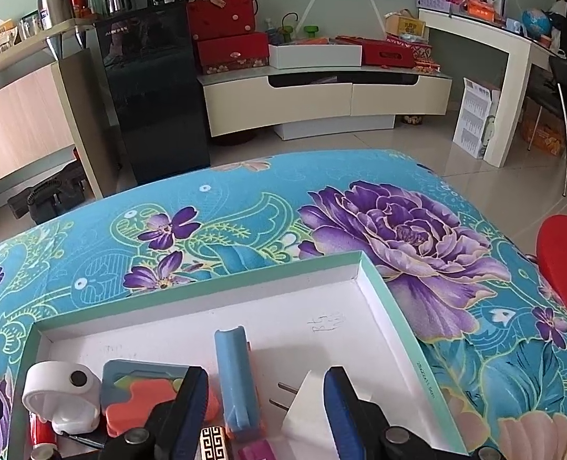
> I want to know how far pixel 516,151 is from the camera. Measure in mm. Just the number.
1658
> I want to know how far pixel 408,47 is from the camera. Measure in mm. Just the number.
1444
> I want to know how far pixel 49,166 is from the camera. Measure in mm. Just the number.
1285
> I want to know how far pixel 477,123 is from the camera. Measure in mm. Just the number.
1384
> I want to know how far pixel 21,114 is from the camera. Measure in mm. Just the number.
964
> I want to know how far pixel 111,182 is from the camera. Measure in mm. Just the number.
1098
